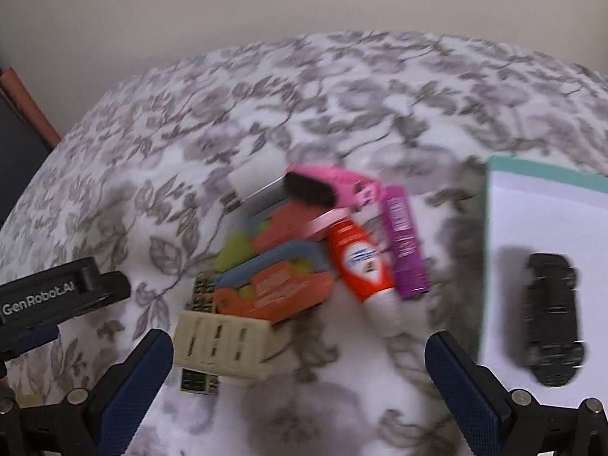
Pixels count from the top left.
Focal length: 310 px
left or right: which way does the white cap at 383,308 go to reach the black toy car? right
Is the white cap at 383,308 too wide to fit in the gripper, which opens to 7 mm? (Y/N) Y
